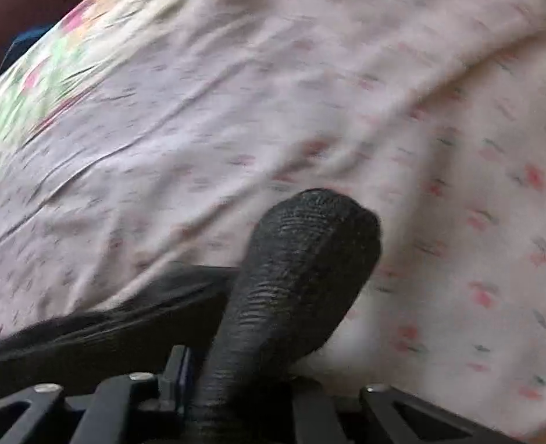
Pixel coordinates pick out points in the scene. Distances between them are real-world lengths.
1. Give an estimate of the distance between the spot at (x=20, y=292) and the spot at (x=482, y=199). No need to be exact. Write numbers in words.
Forty-three centimetres.
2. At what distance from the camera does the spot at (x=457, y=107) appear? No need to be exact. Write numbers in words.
Twenty-six centimetres.
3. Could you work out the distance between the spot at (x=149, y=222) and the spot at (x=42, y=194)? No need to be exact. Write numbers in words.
Twenty-three centimetres.
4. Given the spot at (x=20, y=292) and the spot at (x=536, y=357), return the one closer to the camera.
The spot at (x=536, y=357).
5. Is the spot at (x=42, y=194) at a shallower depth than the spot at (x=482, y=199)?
Nope.
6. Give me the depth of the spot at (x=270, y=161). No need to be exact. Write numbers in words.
Thirty-one centimetres.
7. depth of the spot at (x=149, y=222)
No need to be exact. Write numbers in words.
Thirty-four centimetres.
